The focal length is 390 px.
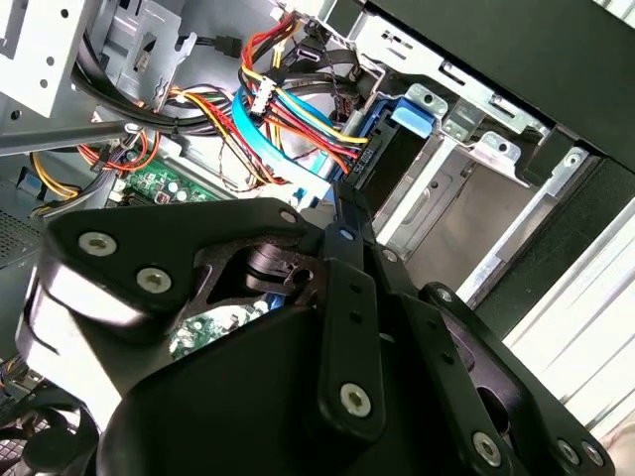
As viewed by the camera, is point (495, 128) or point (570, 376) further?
point (570, 376)

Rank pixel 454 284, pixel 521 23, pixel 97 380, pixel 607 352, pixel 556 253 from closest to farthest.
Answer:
pixel 97 380
pixel 521 23
pixel 556 253
pixel 454 284
pixel 607 352

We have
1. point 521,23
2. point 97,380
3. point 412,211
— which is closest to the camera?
point 97,380

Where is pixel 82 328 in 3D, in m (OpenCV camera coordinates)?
(-0.040, 0.016, 0.067)

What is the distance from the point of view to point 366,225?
142 millimetres

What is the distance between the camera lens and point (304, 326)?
3.39 inches

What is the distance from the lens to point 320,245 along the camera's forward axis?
11.8 centimetres

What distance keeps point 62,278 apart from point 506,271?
153mm

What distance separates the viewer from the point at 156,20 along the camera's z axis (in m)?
0.248

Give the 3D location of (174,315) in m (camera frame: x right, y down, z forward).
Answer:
(-0.025, 0.014, 0.069)

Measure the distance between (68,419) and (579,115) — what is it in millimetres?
424

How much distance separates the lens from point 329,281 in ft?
0.304

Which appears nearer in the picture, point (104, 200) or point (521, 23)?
point (521, 23)

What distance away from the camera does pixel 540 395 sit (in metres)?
0.092

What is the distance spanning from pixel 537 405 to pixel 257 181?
25.5cm

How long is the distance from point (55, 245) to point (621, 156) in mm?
175

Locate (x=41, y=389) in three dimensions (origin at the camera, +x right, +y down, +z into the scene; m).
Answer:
(-0.238, 0.133, 0.337)

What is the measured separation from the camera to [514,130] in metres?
0.146

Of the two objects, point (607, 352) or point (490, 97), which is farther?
point (607, 352)

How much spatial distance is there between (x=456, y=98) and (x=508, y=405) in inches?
4.53

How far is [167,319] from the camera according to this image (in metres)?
0.068

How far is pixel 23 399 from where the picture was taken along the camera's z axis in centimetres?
32.8

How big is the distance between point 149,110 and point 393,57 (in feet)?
0.617
